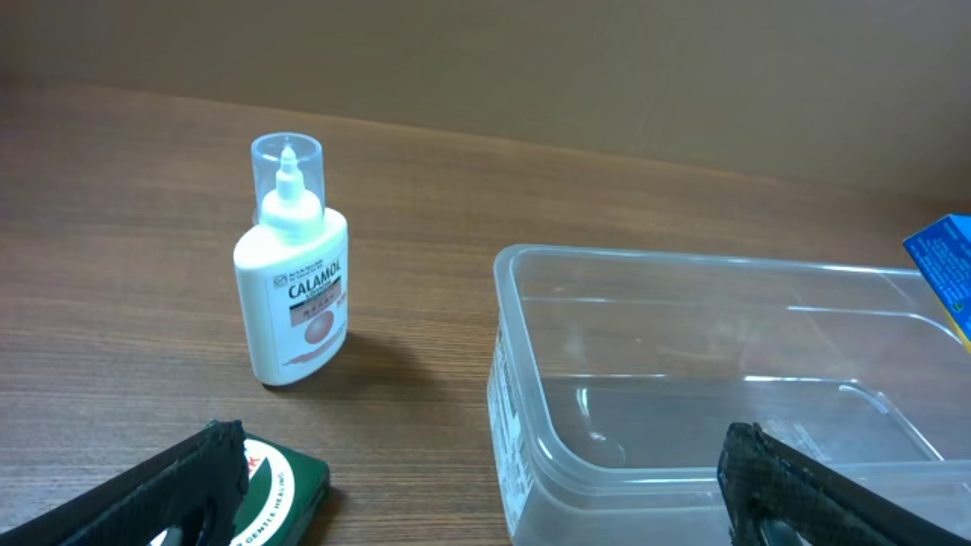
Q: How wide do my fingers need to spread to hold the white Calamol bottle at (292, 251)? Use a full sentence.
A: From the image, the width of the white Calamol bottle at (292, 251) is estimated at 5.7 cm.
